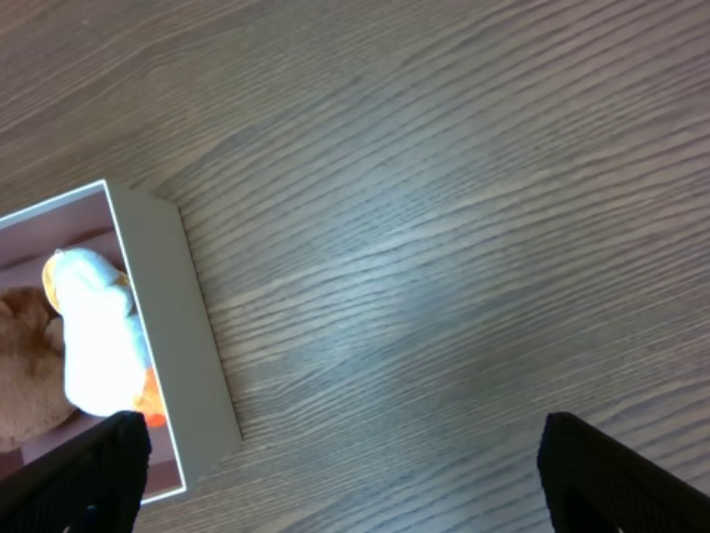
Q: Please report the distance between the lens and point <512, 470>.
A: Its depth is about 335 millimeters.
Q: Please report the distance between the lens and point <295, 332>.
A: Its depth is about 360 millimeters.
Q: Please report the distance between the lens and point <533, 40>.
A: Its depth is about 350 millimeters.
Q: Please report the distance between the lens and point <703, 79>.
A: Its depth is about 333 millimeters.
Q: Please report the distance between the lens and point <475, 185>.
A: Its depth is about 349 millimeters.
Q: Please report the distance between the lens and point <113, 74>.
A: Its depth is about 393 millimeters.
